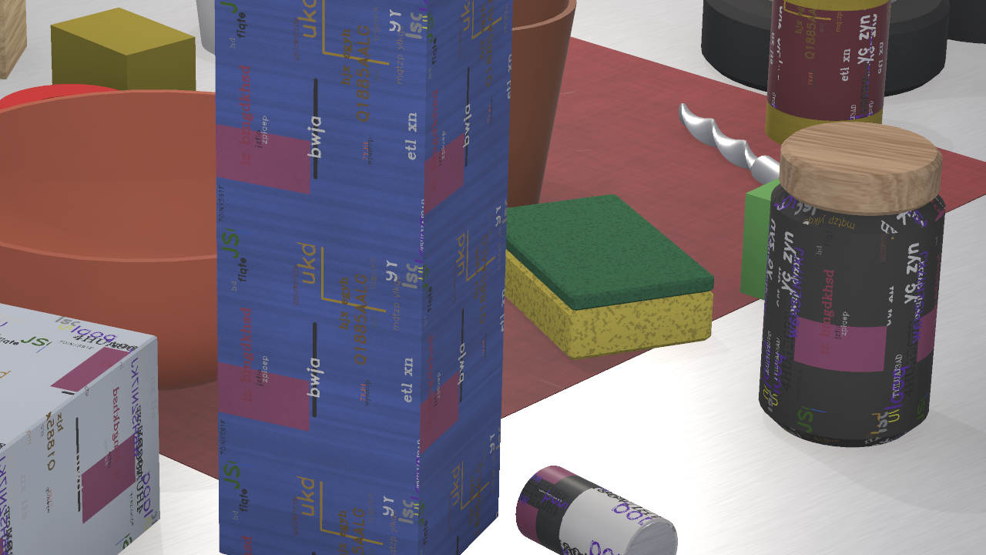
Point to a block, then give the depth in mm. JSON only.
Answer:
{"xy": [122, 52], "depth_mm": 1449}

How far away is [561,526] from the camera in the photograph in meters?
1.084

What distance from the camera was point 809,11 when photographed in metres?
1.430

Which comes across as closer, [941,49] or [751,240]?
[751,240]

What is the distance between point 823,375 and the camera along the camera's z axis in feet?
3.828

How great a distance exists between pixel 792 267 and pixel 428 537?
0.581 feet

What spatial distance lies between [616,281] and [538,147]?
0.128 metres

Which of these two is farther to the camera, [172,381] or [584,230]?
[584,230]

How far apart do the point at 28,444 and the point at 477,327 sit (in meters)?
0.150

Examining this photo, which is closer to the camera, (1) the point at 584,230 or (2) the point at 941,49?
(1) the point at 584,230

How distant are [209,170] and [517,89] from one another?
12.9cm

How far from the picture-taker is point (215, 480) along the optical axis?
1146mm

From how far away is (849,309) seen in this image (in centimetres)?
115.5

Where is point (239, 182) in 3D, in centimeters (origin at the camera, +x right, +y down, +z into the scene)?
(-7.9, -3.0, 104.1)

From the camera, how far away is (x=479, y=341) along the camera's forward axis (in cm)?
107.9

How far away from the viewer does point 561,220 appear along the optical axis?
1.301 meters

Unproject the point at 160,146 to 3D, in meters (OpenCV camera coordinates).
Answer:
(-0.129, -0.051, 1.299)

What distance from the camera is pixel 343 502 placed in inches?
42.02

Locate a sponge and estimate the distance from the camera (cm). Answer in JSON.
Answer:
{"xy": [603, 278], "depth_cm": 124.8}
